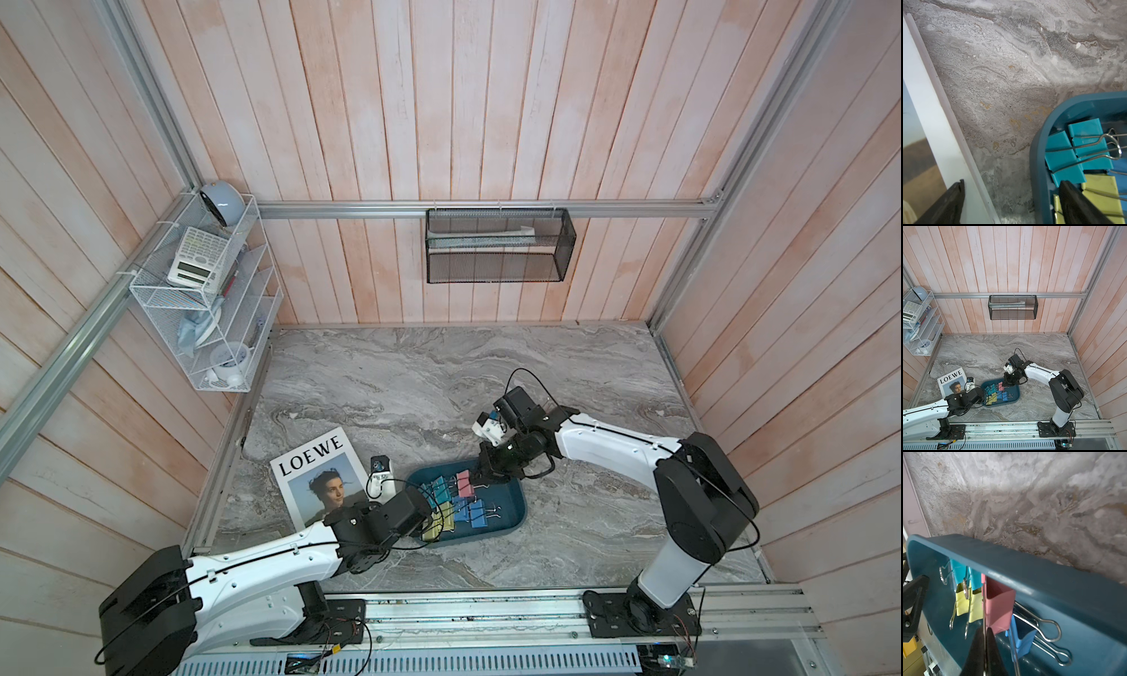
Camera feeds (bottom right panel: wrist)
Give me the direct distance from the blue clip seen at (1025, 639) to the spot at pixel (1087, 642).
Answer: ~5.4 cm.
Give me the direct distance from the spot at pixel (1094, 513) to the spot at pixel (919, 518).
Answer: ~24.1 cm.
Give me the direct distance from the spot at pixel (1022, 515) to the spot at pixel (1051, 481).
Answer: ~3.1 cm.
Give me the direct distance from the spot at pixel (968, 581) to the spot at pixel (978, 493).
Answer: ~9.9 cm.
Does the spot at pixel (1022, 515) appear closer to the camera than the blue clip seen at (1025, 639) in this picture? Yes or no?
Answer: Yes.
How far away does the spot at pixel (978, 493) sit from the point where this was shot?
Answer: ~13.1 cm.
